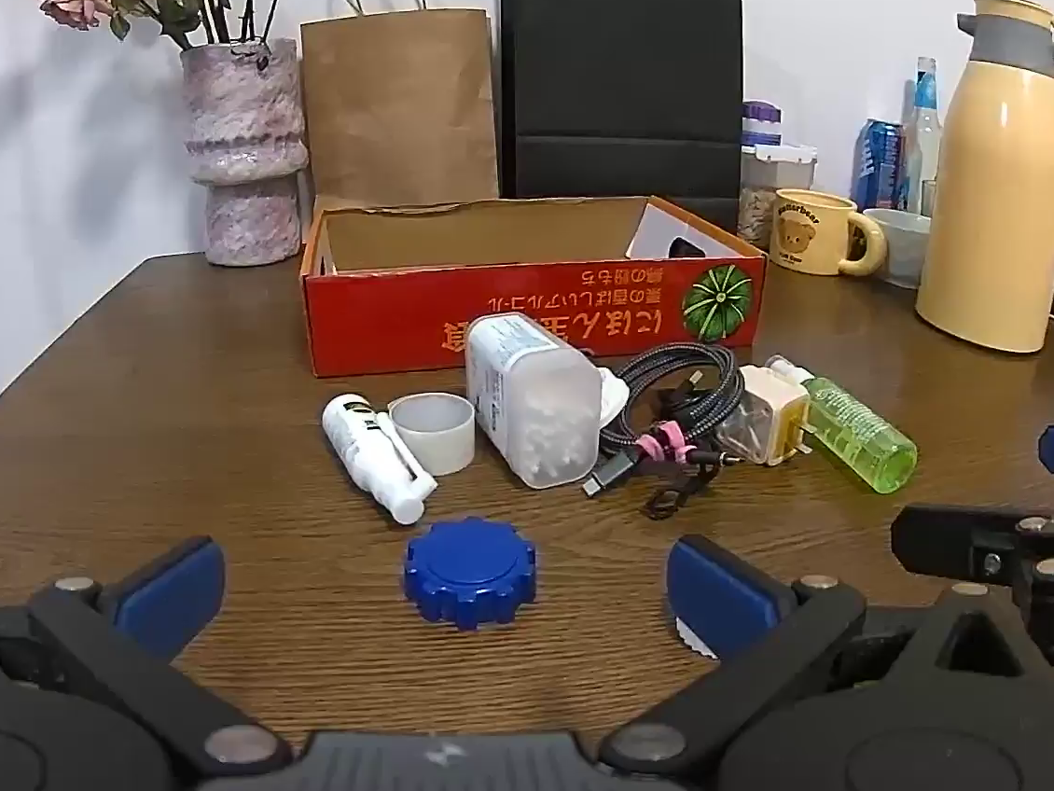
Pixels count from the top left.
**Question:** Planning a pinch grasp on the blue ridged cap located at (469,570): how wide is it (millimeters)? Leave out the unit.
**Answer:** 51

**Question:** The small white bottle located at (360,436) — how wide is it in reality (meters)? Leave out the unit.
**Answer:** 0.030

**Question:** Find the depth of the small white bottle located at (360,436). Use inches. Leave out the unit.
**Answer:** 13.2

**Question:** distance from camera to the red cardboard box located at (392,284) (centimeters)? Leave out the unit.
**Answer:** 43.6

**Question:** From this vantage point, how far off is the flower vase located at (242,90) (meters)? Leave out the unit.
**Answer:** 0.634

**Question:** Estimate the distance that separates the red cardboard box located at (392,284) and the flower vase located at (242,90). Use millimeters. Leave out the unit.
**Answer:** 344

